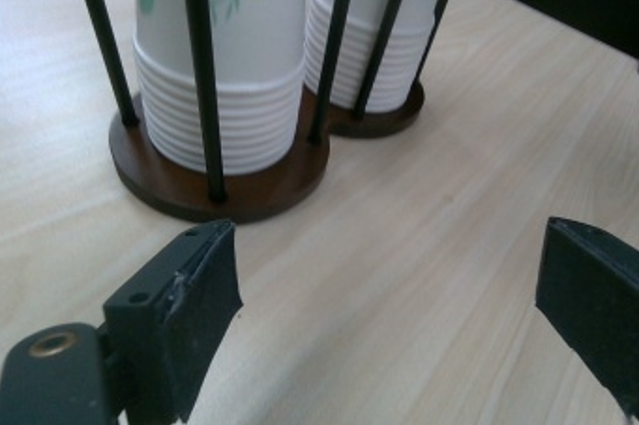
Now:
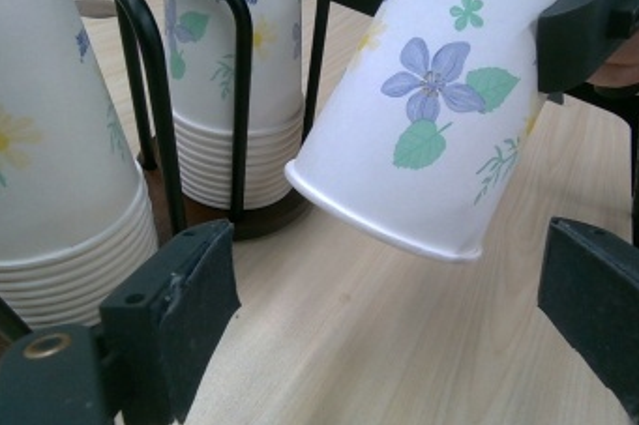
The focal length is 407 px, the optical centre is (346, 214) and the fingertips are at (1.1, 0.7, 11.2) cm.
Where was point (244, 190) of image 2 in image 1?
[370, 89]
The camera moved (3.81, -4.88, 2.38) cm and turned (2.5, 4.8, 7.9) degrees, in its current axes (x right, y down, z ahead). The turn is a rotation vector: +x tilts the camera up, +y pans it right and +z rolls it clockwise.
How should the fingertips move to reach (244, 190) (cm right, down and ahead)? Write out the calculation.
Match in image 1: (370, 89)
Lens distortion: small
With the camera's turn undone = (370, 89) rotated by (-2.5, -4.8, -7.9) degrees = (320, 108)
Shift in y = 108 - 190 = -82 px
Pixels from centre = 108 - 214 = -106 px
Depth = (focal length * move down - pixels from centre * move ahead) / shift = (407 * (-4.88) - (-106) * 2.38) / (-82) = (-1986.16 - (-252.28)) / (-82) = -1733.88 / (-82) = 21.1 cm
Right of the camera = (x - centre x) * depth / focal length = (244 - 346) * 21.1 / 407 = -5.3 cm
Down from the camera = (y - centre y) * depth / focal length = (190 - 214) * 21.1 / 407 = -1.2 cm
From the fingertips = (right, down, depth) - fingertips = (-5.3, -1.2, 21.1) - (1.1, 0.7, 11.2) = (-6.4, -1.9, 9.9) cm
Is that point where the fingertips would close? no
